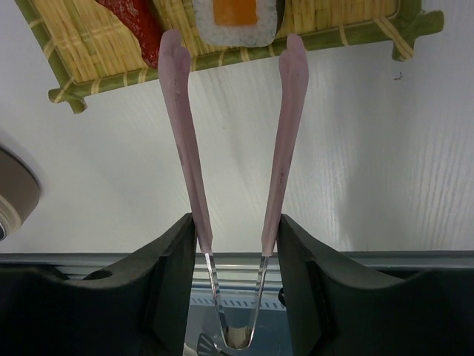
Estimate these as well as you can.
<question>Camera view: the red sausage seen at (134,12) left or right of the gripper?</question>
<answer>Compared with the jaws, the red sausage seen at (134,12) is off to the left.</answer>
